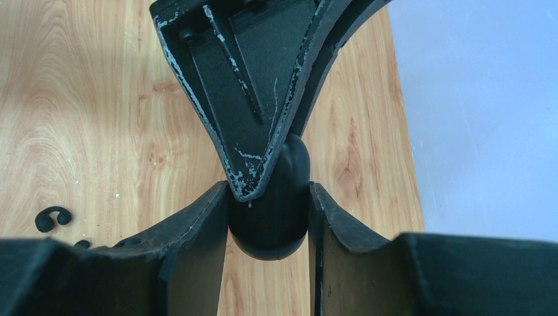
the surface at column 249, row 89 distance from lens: 4.4 in.
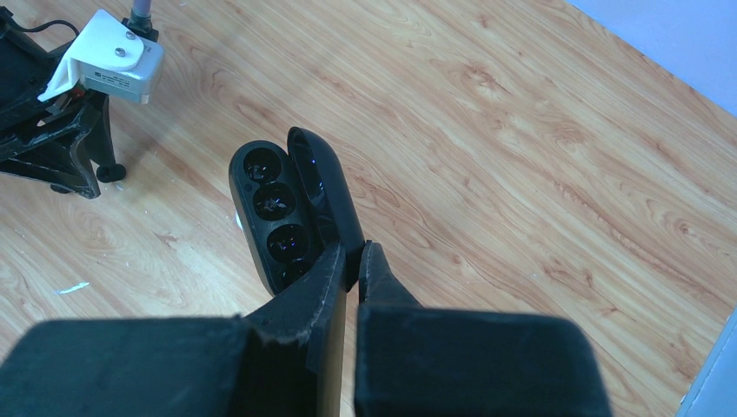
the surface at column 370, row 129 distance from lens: 16.0 in.
